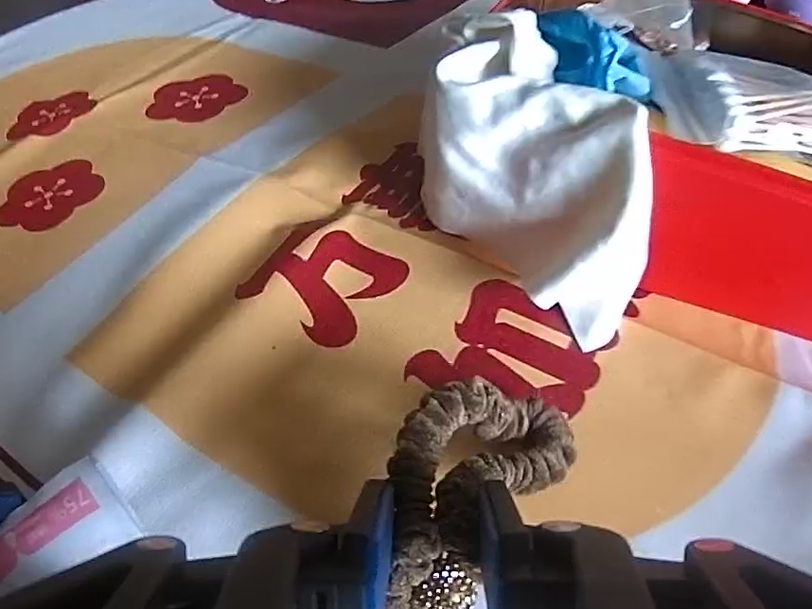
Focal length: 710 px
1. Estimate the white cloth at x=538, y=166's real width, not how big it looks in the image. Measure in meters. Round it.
0.09 m.
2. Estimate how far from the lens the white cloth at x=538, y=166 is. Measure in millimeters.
221 mm.
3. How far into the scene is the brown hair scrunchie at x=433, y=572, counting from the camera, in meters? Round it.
0.13 m.
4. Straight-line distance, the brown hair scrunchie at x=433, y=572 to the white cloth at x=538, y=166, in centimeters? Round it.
14 cm.
